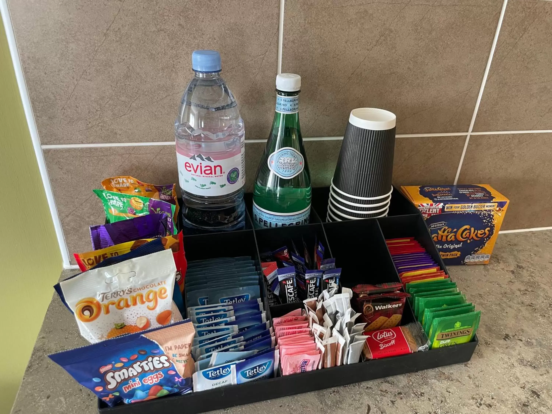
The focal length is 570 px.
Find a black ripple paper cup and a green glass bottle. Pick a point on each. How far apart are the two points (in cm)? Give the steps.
Black ripple paper cup: pixel (366, 154), depth: about 75.7 cm
Green glass bottle: pixel (284, 164), depth: about 76.3 cm
Gap in the image plane: about 11.0 cm
Depth gap = 76.3 - 75.7 = 0.6 cm
Distance = sqrt(gap in the image plane^2 + depth gap^2) = sqrt(11.0^2 + 0.6^2) = 11.0 cm
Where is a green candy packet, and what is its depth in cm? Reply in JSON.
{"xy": [134, 207], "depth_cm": 73.4}
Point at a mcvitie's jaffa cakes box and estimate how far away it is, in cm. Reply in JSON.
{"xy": [460, 219], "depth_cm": 83.4}
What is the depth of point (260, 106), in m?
0.785
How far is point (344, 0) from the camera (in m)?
0.734
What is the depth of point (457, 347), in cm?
68.3
